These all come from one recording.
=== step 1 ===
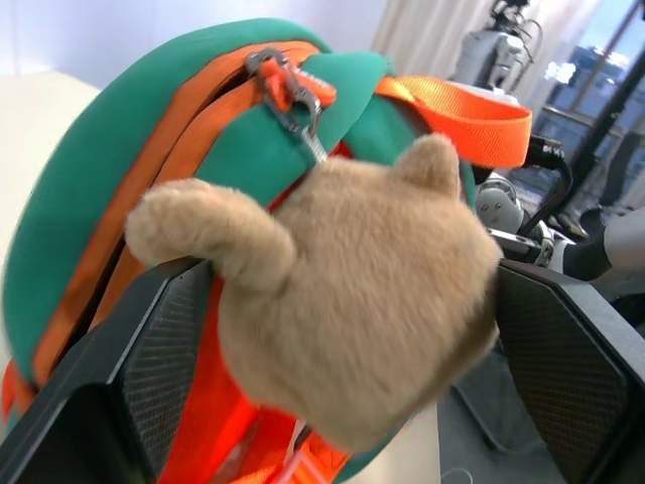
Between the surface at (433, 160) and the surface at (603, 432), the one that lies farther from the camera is the surface at (433, 160).
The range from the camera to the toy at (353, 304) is 88 mm.
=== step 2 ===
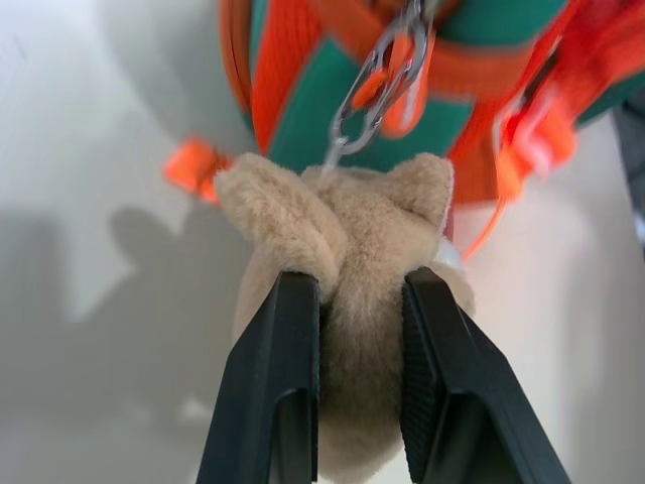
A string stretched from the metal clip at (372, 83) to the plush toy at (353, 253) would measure 41 mm.
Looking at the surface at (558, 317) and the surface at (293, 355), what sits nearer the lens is the surface at (293, 355).
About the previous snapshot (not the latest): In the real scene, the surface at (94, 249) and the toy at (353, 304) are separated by 85 mm, point to point.
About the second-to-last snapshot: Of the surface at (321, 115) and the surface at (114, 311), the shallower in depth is the surface at (114, 311).
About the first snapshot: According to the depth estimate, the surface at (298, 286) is 91 mm from the camera.
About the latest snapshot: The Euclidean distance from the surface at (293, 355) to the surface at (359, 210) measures 41 mm.
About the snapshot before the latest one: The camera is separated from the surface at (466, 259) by 92 mm.
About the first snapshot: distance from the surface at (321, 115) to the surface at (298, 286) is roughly 62 mm
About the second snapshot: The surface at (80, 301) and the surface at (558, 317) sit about 242 mm from each other.
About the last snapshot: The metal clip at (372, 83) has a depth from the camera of 93 mm.
